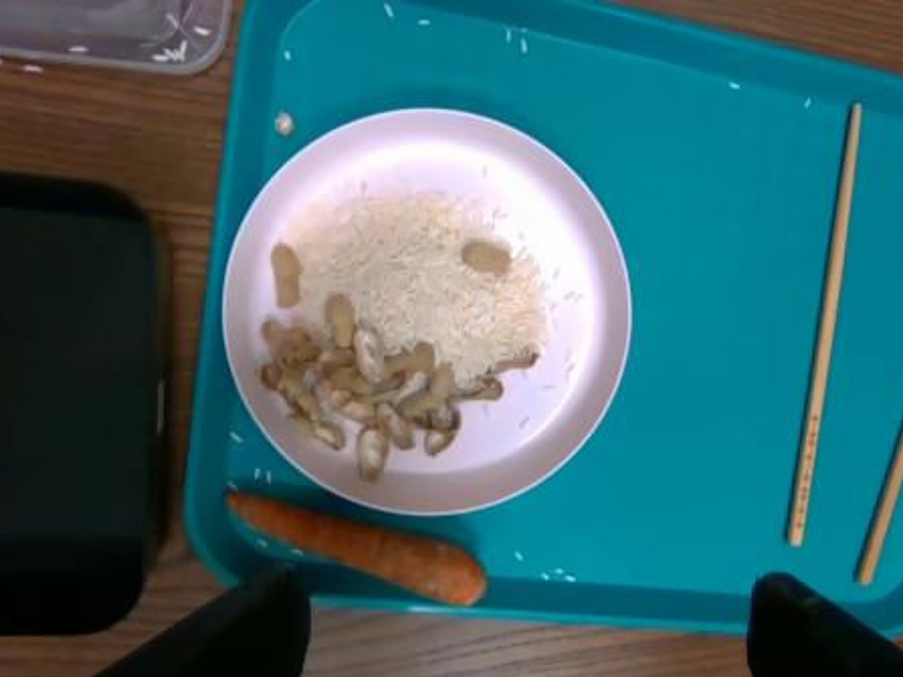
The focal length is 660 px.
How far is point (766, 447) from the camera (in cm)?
35.9
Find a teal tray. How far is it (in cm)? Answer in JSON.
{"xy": [693, 118], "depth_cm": 33.6}
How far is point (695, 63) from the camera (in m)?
0.330
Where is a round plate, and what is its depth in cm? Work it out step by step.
Position in the image: (419, 150)
Opposite edges: (282, 167), (571, 456)
Size in pixels = √((571 − 282)² + (456 − 167)²) = 409 px
Actual size ≈ 18.7 cm
Distance = focal length × actual size / size in pixels = 660 × 18.7 / 409 = 30.2 cm
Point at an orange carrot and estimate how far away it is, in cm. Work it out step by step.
Position in the image: (423, 564)
Opposite edges: (231, 493), (485, 587)
Size in pixels = √((485 − 231)² + (587 − 493)²) = 271 px
Actual size ≈ 12.6 cm
Distance = focal length × actual size / size in pixels = 660 × 12.6 / 271 = 30.7 cm
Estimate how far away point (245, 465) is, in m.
0.311
